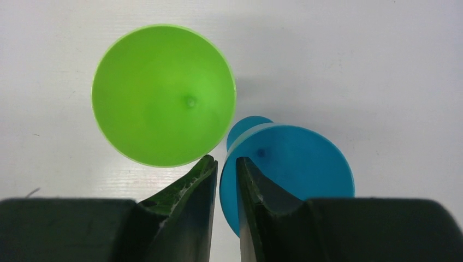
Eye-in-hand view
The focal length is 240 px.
| measured fingertip distance to the green cup near 164,89 (inches) | 3 |
| the blue cup near 295,155 left-right relation to gripper | right |
| approach-axis distance from fingertips to the blue cup near 295,155 (inches) | 1 |
